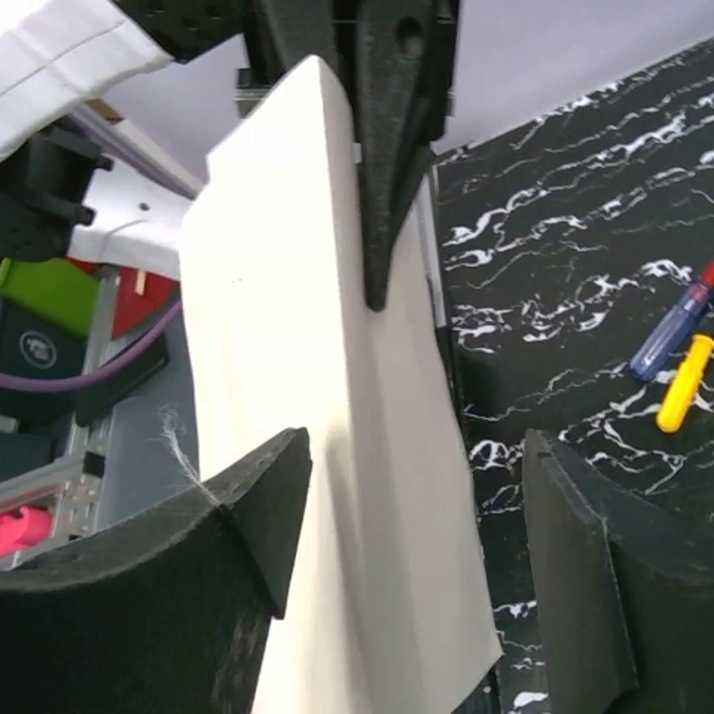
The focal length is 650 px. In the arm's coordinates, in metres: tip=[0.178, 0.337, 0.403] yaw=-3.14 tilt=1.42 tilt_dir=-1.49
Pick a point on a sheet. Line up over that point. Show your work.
Sheet: pixel (322, 374)
Spot straight below the gripper: (681, 634)
Gap right in the picture ≈ -0.022 m
Gap up in the picture ≈ 0.019 m
Picture right, in the arm's axes = (cos(yaw), sin(yaw)) = (cos(-3.14), sin(-3.14)) = (-1.000, -0.002)
Picture up, in the arm's axes = (-sin(yaw), cos(yaw)) = (0.002, -1.000)
Move = gap right * picture right + gap up * picture up = -0.022 * (-1.000, -0.002) + 0.019 * (0.002, -1.000) = (0.022, -0.019) m
Target = tip + move = (0.178, 0.337) + (0.022, -0.019) = (0.200, 0.318) m
Length of the move = sqrt(0.022^2 + (-0.019)^2) = 0.029 m
Lined up already (within 0.02 m)? 0.029 >= 0.02, so no
